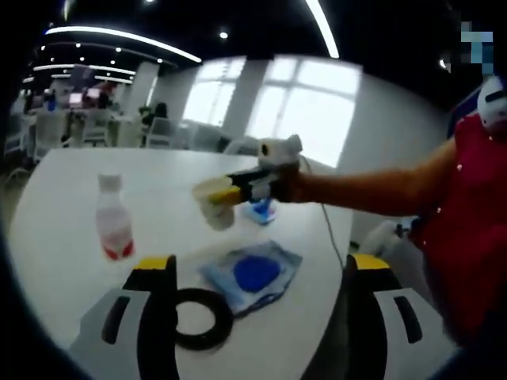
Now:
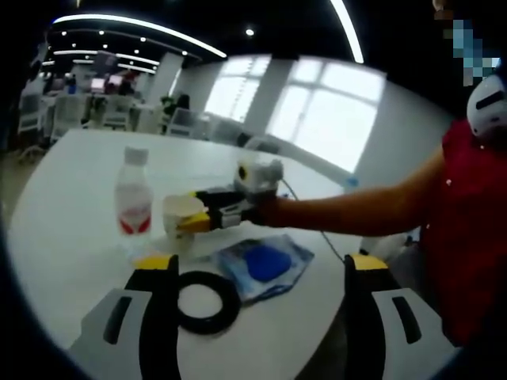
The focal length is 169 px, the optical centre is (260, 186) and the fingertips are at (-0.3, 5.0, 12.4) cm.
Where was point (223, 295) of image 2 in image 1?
[215, 310]
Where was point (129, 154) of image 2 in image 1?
[103, 181]
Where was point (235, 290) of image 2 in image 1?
[226, 304]
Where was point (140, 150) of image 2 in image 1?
[112, 176]
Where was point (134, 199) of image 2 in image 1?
[114, 225]
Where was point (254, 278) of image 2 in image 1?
[244, 289]
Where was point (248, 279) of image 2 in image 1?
[238, 291]
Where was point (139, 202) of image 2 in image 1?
[119, 228]
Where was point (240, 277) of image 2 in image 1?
[230, 290]
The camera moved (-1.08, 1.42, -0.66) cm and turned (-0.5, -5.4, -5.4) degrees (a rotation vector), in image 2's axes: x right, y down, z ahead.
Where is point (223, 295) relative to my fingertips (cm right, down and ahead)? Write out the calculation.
Match in image 1: (215, 310)
Lens distortion: too large to triangulate
Estimated depth ≈ 20.8 cm
Right of the camera ≈ -5.5 cm
Down from the camera ≈ 16.3 cm
From the fingertips = (right, down, depth) − fingertips = (-5.5, 16.3, 20.8) − (-0.3, 5.0, 12.4) = (-5.2, 11.3, 8.4) cm
Between the fingers? no
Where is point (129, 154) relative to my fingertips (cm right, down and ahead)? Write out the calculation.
Match in image 1: (103, 181)
Lens distortion: too large to triangulate
Estimated depth ≈ 14.2 cm
Right of the camera ≈ -14.5 cm
Down from the camera ≈ -3.5 cm
From the fingertips = (right, down, depth) − fingertips = (-14.5, -3.5, 14.2) − (-0.3, 5.0, 12.4) = (-14.2, -8.5, 1.8) cm
Between the fingers? no
